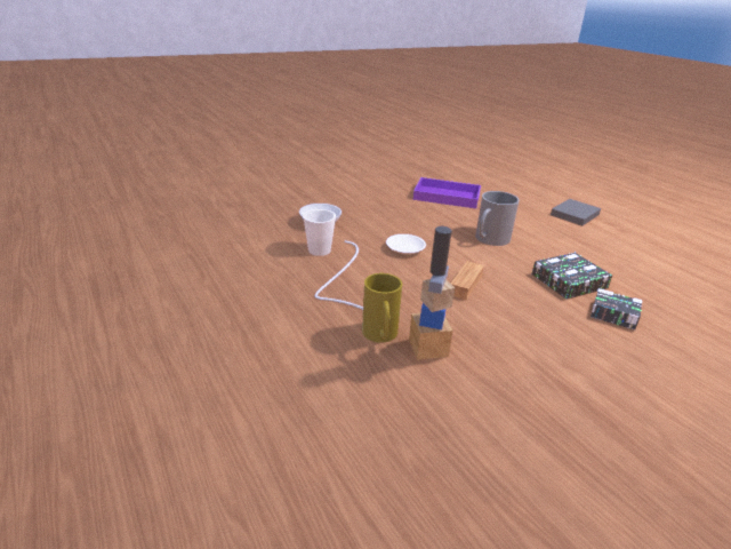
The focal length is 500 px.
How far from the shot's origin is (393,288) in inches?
36.32

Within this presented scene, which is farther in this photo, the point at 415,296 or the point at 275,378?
the point at 415,296

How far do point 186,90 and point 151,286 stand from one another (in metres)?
1.97

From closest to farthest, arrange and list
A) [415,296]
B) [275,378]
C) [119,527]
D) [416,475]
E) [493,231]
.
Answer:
[119,527]
[416,475]
[275,378]
[415,296]
[493,231]

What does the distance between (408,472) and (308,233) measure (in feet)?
2.06

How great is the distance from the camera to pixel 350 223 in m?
1.34

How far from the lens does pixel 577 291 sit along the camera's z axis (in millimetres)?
1066

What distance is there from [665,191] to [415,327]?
1242 mm

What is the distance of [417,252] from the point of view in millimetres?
1192

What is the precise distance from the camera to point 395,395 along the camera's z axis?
2.634 ft

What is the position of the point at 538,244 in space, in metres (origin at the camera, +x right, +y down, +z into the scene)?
(0.441, -0.077, 1.285)

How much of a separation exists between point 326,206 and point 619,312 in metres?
0.76

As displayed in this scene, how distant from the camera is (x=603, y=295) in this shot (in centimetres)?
102.5

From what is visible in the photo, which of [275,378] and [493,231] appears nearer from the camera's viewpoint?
[275,378]

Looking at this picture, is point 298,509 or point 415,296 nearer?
point 298,509

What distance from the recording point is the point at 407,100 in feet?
8.87

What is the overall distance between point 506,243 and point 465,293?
0.30 m

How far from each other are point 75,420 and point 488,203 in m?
0.95

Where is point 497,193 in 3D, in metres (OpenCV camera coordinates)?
(0.337, -0.206, 1.288)

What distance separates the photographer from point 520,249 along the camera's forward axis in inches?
49.37

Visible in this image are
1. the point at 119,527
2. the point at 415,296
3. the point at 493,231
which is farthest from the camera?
the point at 493,231

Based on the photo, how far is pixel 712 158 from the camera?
78.89 inches

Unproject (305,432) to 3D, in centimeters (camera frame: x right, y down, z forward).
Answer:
(-8.7, 22.9, 73.0)
